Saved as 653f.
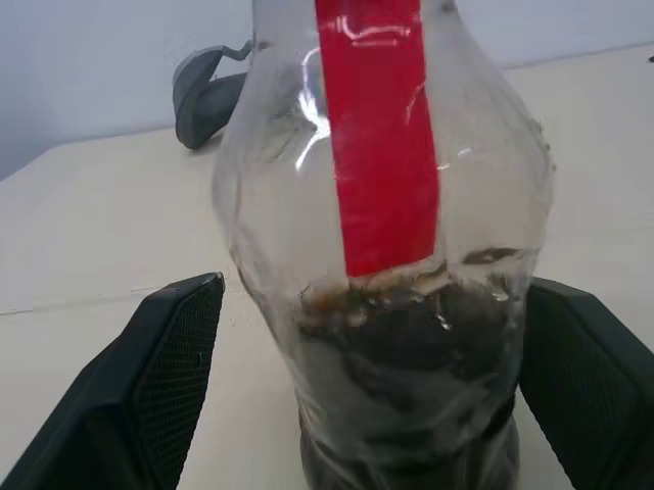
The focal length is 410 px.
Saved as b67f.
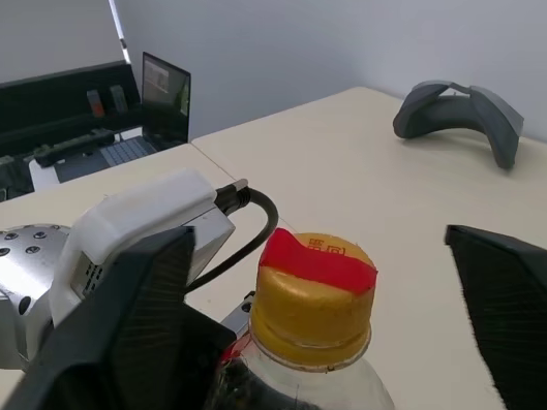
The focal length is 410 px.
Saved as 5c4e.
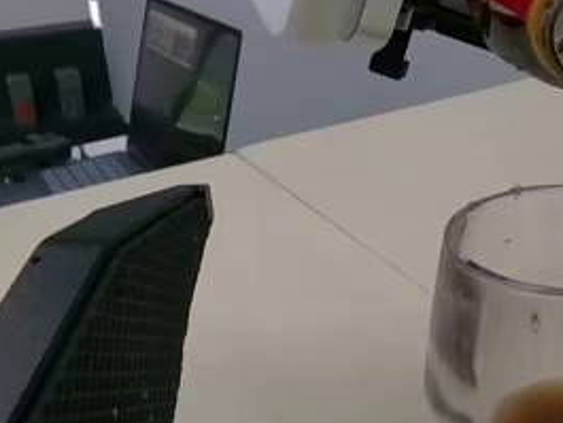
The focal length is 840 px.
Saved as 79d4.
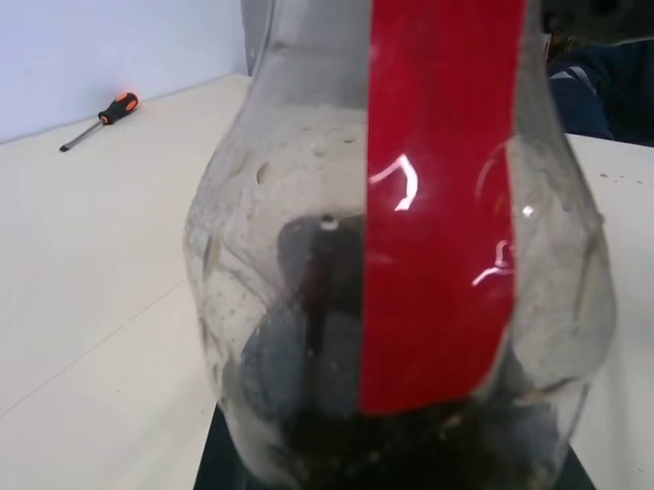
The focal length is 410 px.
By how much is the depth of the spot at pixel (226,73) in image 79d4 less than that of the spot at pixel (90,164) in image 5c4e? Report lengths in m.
0.23
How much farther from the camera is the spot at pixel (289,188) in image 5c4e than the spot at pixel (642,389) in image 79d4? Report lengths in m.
0.42
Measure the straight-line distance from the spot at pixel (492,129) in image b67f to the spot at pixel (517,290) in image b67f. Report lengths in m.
0.48
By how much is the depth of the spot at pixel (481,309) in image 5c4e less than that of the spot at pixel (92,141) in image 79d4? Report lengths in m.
0.31
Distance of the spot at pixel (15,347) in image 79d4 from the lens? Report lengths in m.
0.24
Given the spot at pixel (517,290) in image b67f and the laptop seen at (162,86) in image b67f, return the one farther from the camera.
laptop seen at (162,86) in image b67f
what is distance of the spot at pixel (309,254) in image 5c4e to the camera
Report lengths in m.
0.54
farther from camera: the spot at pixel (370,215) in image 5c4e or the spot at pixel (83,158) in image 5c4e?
spot at pixel (83,158) in image 5c4e
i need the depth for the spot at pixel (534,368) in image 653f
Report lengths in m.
0.08
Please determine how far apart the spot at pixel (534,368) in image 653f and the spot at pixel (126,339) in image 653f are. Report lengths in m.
0.08
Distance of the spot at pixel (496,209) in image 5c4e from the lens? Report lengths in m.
0.22
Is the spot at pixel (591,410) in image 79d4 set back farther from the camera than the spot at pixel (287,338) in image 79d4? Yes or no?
yes
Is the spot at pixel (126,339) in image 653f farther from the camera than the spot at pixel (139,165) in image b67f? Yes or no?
no
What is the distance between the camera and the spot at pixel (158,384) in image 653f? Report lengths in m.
0.06
